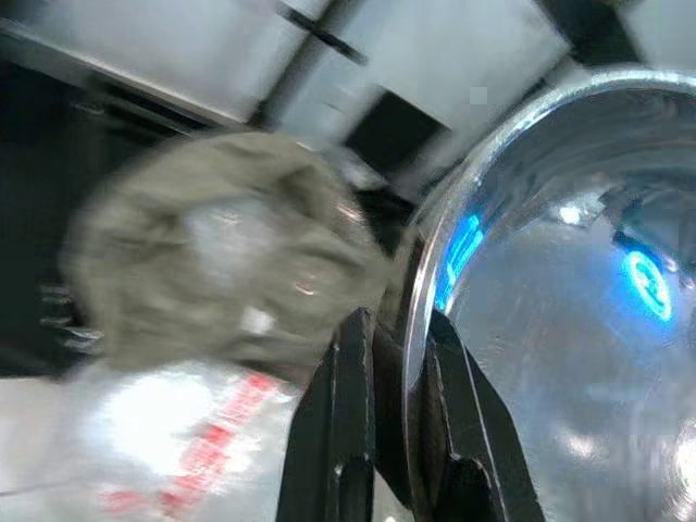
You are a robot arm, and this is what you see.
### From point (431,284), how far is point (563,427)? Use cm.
Approximately 7.8 centimeters

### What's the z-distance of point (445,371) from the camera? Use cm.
Approximately 7.6 centimeters

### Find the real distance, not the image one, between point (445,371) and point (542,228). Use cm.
Approximately 7.4 centimeters

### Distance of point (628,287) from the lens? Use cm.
Approximately 14.1 centimeters

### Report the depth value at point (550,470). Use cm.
Approximately 11.9 centimeters

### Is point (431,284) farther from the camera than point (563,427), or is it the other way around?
Point (563,427)

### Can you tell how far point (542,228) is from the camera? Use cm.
Approximately 13.1 centimeters

